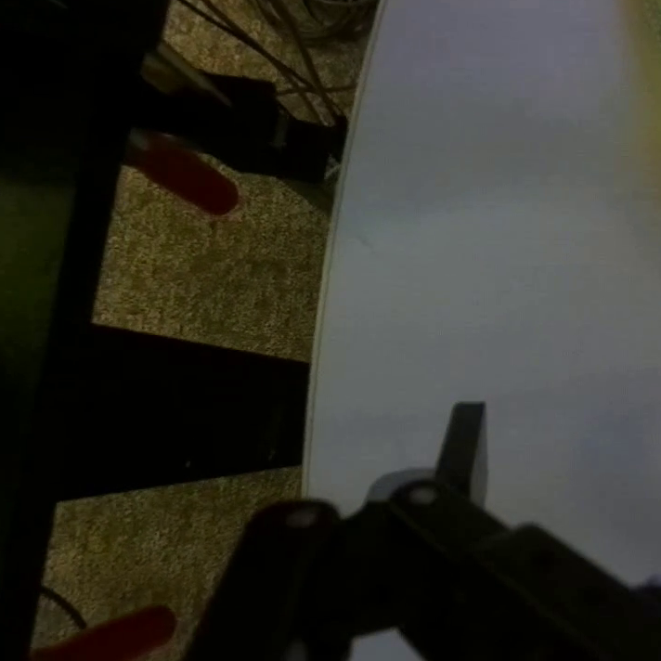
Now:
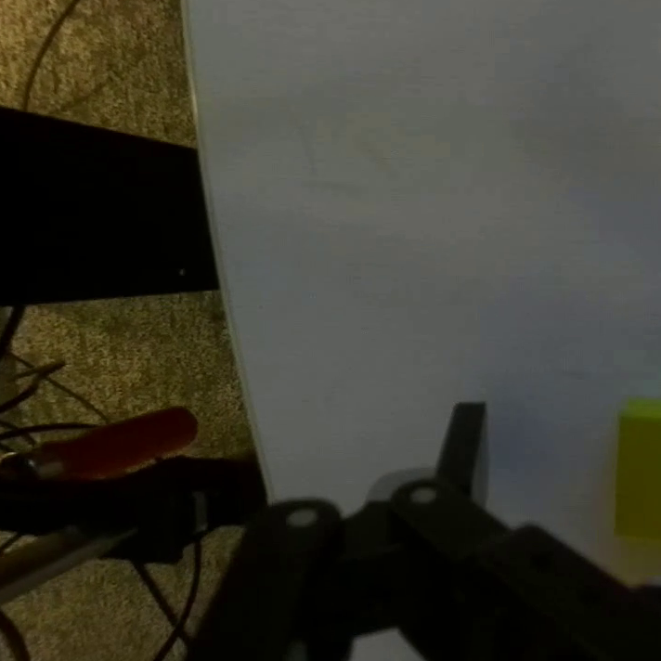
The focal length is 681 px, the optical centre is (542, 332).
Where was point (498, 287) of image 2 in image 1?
hidden
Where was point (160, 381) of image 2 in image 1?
[84, 519]
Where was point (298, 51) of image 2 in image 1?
[405, 378]
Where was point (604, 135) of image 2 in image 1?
[643, 482]
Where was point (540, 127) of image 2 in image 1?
[593, 468]
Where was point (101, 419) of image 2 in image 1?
hidden
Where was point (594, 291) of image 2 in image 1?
hidden
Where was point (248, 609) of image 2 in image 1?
on the gripper
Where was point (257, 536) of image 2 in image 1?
on the gripper
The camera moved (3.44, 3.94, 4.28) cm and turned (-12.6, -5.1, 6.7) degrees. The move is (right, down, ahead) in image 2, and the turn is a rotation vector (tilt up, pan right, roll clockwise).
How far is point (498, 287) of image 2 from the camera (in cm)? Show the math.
Same point in image 1: hidden, so can't triangulate
Estimated depth: about 16.0 cm
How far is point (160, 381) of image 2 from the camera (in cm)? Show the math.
Same point in image 1: (84, 519)
Lens distortion: small
Without the rotation = (84, 519) rotated by (12.6, 5.1, -6.7) degrees = (197, 403)
Parallax in x = 197 - 160 = 37 px
Pixels from centre = 197 - 542 = -345 px
Depth = (focal length * move right - pixels from centre * move ahead) / parallax = (681 * 3.44 - (-345) * 4.28) / 37 = (2342.64 - (-1476.6)) / 37 = 3819.24 / 37 = 103.2 cm
